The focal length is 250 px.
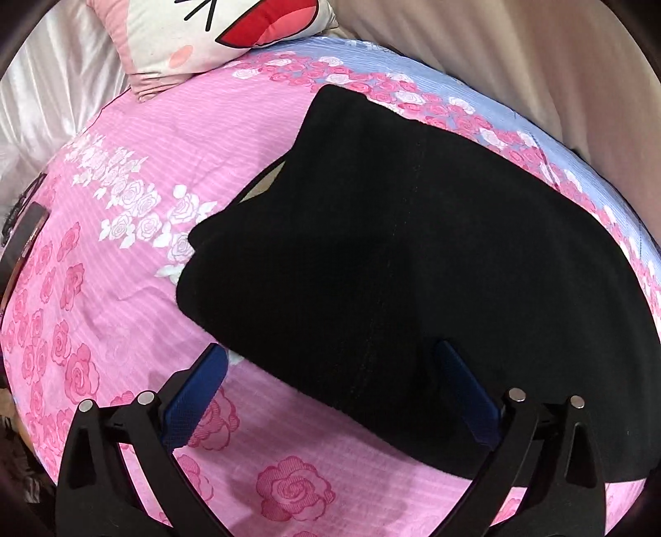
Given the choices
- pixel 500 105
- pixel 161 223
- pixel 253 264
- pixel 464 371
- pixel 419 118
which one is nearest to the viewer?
pixel 464 371

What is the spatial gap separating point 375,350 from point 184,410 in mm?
78

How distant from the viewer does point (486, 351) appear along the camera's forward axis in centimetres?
10.0

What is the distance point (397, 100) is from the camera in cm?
22.5

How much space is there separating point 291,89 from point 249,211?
196 millimetres

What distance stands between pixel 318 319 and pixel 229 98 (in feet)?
0.82

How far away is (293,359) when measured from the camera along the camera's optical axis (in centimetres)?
10.1

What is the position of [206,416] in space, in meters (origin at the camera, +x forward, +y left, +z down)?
(0.093, 0.057, 0.070)

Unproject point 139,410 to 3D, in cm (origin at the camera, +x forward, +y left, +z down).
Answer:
(5.3, 5.9, 4.5)

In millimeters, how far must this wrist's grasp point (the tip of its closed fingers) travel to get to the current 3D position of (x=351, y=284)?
37

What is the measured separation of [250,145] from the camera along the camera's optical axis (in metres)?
0.17

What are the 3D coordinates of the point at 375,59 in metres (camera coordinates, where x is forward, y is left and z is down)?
(0.285, -0.071, -0.314)

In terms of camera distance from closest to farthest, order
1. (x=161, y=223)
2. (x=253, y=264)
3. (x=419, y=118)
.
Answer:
(x=253, y=264) → (x=161, y=223) → (x=419, y=118)

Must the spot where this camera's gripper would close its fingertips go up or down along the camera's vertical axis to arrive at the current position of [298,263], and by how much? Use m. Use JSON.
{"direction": "up", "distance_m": 0.036}

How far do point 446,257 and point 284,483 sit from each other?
130 millimetres

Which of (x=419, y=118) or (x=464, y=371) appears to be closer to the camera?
(x=464, y=371)

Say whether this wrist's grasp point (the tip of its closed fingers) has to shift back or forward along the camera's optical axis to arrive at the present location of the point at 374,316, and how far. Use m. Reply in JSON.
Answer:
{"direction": "back", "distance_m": 0.026}

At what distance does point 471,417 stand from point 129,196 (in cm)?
24.5

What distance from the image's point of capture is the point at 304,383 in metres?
0.10

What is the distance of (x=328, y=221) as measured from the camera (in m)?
0.12

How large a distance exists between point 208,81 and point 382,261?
32.7cm

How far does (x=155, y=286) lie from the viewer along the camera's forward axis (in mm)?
118

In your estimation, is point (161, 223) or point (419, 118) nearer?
point (161, 223)

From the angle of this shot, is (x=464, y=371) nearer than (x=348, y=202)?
Yes

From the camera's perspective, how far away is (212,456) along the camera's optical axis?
0.08m

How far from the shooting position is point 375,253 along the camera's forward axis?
0.367 feet

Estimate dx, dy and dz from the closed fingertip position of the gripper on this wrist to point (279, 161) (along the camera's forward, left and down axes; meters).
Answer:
(0.022, 0.032, -0.103)
